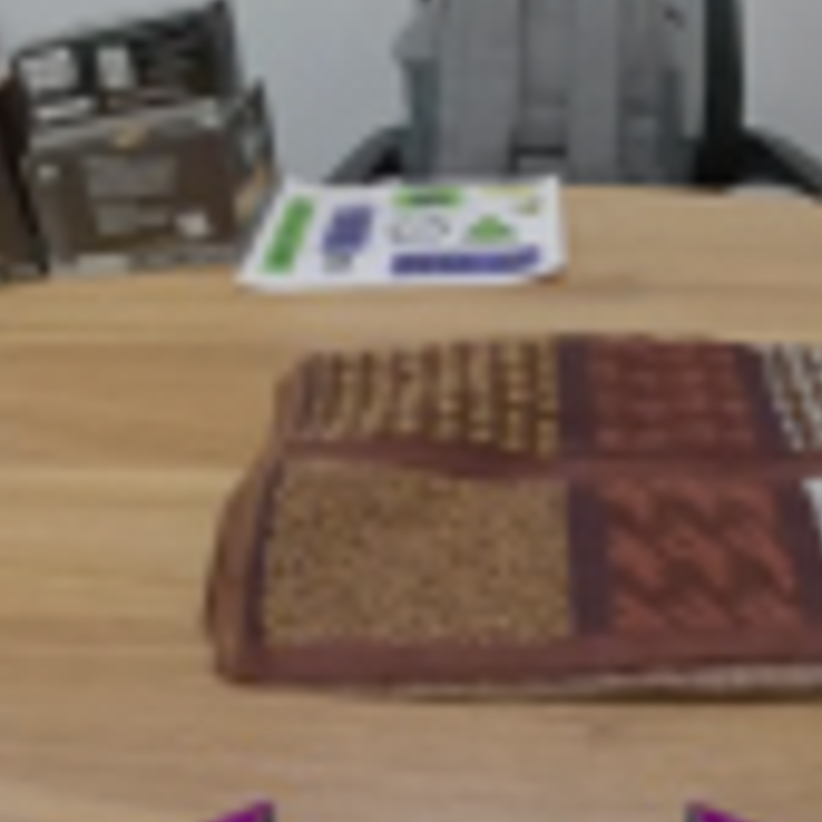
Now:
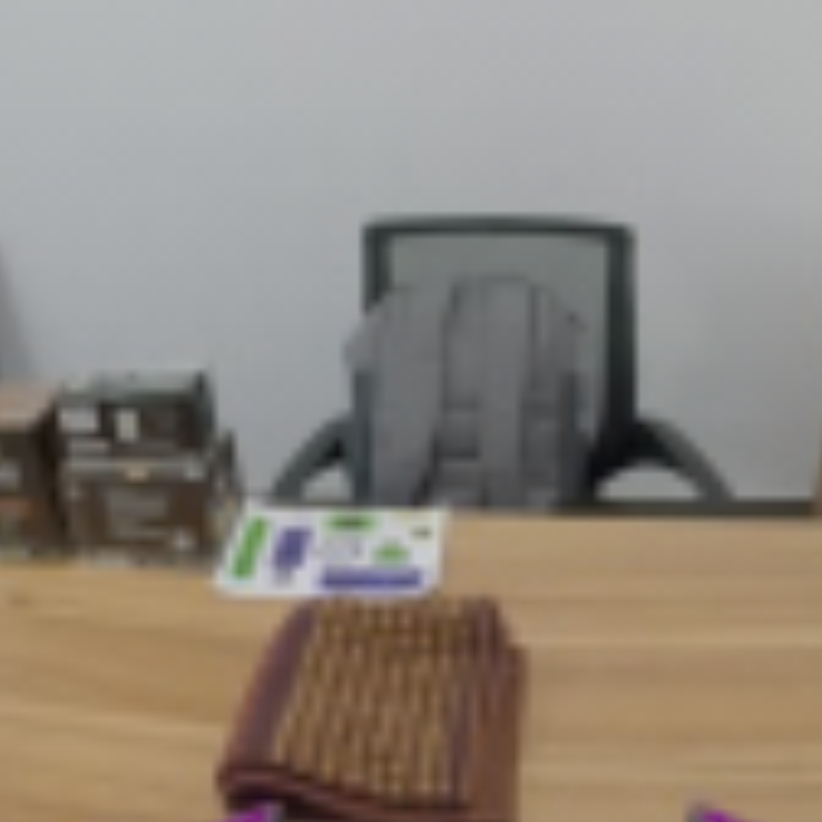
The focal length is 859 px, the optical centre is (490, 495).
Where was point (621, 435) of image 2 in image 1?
[728, 148]
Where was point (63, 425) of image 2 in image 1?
[29, 86]
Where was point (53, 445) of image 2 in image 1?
[17, 116]
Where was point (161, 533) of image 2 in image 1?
[166, 215]
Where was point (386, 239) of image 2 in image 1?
out of view
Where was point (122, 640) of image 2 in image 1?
[109, 366]
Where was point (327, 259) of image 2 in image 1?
out of view
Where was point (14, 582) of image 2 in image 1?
out of view
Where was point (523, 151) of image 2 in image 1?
out of view
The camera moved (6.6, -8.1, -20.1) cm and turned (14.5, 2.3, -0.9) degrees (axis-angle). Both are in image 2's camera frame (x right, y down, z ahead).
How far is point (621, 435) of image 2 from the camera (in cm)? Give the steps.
Match in image 1: (728, 148)
Lens distortion: too large to triangulate
Depth by eye ≈ 130.2 cm
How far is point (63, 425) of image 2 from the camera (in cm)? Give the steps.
Match in image 1: (29, 86)
Lens distortion: too large to triangulate
Depth by eye ≈ 65.4 cm
